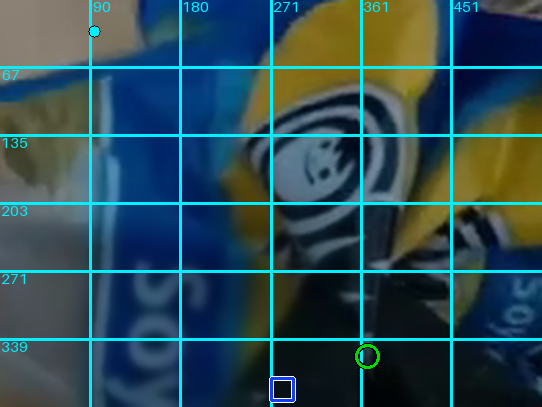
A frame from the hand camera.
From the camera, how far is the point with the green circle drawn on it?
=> About 8.5 cm.
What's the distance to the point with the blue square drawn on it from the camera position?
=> Depth: 7.5 cm.
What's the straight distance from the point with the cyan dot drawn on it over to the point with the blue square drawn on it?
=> It's about 22.9 cm.
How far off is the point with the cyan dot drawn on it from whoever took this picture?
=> Its depth is about 28.5 cm.
